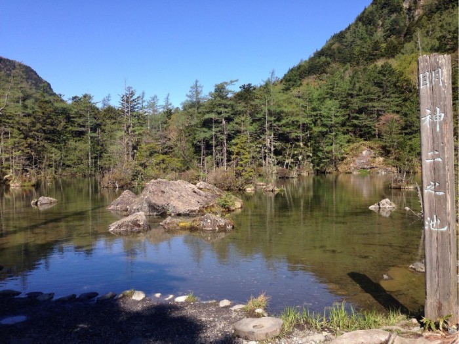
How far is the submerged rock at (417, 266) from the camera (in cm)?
774.6
